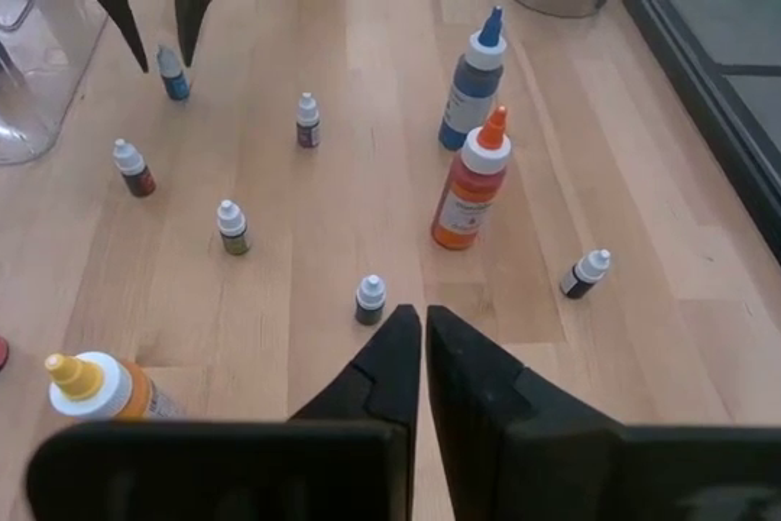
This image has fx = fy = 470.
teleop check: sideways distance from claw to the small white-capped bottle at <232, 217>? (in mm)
left by 103 mm
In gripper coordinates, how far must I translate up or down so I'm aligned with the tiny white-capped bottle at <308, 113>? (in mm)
up by 32 mm
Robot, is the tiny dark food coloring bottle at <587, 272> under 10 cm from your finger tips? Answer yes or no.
no
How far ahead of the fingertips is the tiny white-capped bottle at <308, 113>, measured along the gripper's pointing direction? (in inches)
11.4 in
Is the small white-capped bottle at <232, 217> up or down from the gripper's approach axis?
down
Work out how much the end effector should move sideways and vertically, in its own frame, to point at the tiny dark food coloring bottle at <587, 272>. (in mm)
right by 132 mm, down by 64 mm
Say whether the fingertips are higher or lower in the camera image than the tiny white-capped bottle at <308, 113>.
lower
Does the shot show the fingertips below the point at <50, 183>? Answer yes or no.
yes
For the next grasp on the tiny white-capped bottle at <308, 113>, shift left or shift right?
left
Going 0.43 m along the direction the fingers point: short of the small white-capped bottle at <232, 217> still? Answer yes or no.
no
